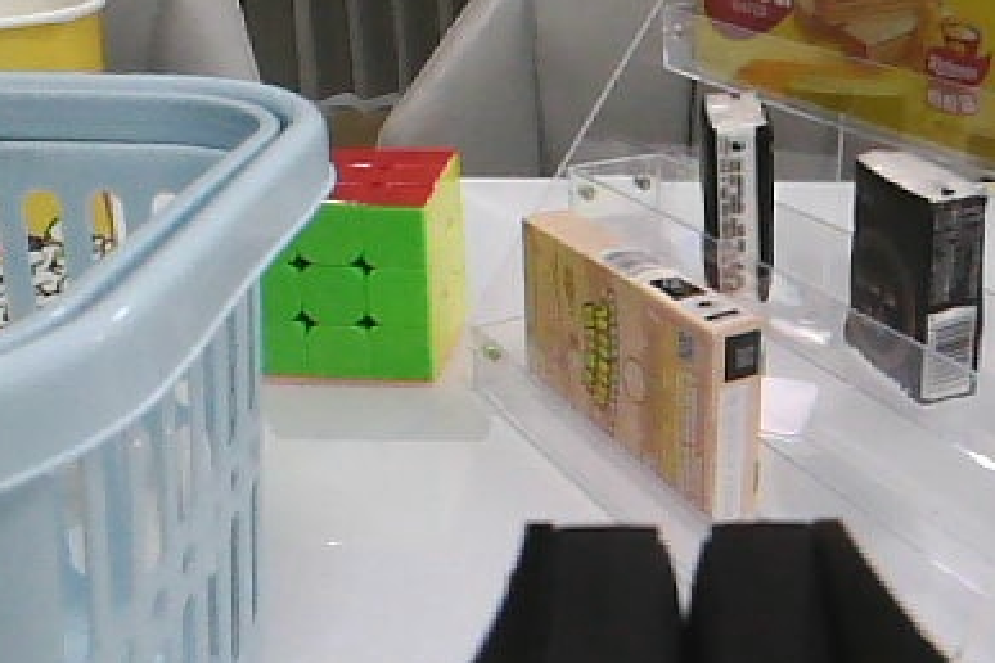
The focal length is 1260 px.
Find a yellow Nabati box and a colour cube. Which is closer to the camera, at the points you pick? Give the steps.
Yellow Nabati box: pixel (919, 8), depth ≈ 45.9 cm
Colour cube: pixel (366, 294), depth ≈ 58.4 cm
Compare the depths: 45.9 < 58.4
Answer: yellow Nabati box
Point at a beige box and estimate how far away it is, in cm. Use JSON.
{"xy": [656, 355], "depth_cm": 49.2}
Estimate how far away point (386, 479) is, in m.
0.53
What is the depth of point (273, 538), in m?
0.49
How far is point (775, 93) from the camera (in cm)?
54.1
